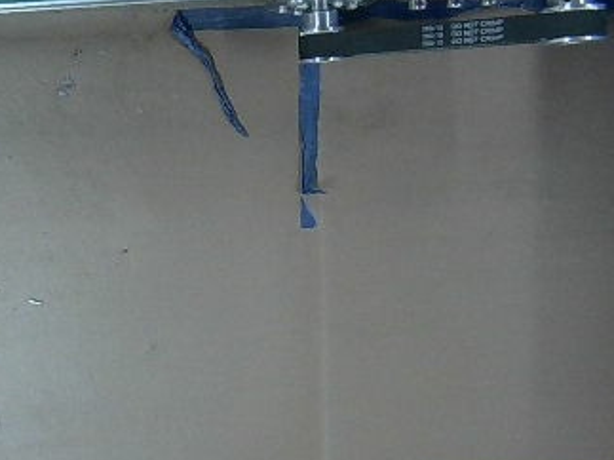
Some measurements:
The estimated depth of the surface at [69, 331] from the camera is 44cm.
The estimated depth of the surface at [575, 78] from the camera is 44cm.
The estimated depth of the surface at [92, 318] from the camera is 44cm.
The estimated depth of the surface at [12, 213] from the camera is 43cm.
